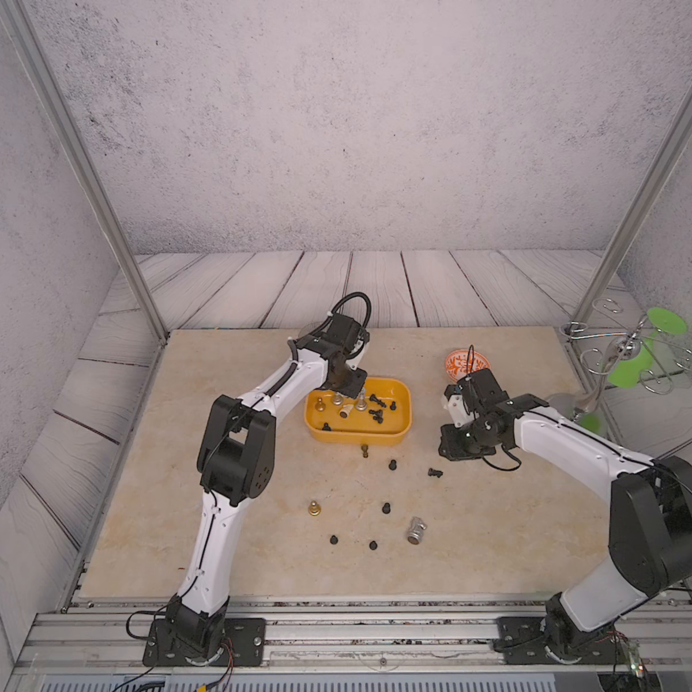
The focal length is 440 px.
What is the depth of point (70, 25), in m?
0.737
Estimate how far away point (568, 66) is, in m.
0.785
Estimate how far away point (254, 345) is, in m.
1.239
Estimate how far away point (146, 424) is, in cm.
106.2
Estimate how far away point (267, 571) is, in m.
0.837
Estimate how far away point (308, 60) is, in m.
0.780
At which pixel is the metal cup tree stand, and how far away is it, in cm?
(636, 354), 82.1 cm
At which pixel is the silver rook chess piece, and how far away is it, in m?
(417, 527), 0.869 m
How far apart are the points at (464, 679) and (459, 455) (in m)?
0.360
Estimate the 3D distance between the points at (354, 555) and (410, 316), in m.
0.659
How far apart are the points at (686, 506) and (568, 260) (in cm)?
79.1
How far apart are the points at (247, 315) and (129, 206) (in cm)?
39.7
